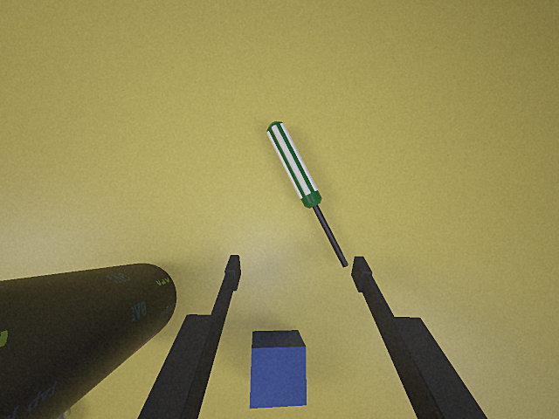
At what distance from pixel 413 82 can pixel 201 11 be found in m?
0.222

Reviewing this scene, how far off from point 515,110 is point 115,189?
392mm

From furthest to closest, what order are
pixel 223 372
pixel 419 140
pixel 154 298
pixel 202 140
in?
pixel 419 140 > pixel 202 140 > pixel 223 372 > pixel 154 298

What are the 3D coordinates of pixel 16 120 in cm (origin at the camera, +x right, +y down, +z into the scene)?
(-21.1, -7.1, 16.8)

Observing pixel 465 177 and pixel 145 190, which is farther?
pixel 465 177

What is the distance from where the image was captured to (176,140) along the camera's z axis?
179 millimetres

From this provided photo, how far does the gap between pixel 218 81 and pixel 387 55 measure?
0.570 feet

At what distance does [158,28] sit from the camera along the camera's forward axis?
7.72 inches

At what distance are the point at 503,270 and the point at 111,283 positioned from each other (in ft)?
0.960

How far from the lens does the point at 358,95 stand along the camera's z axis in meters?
0.205

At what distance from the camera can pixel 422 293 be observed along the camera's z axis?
17.6 cm

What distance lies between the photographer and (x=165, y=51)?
19.2 centimetres

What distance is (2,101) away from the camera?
170 millimetres

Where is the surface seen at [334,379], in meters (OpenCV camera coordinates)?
(0.041, 0.127, 0.158)

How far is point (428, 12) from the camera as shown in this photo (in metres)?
0.233

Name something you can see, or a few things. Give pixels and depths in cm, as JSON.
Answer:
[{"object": "can", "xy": [74, 333], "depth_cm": 7.0}, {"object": "block", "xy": [278, 369], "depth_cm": 13.0}, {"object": "screwdriver", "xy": [300, 178], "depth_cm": 16.6}]

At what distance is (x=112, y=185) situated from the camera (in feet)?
0.547

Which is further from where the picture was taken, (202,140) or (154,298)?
(202,140)
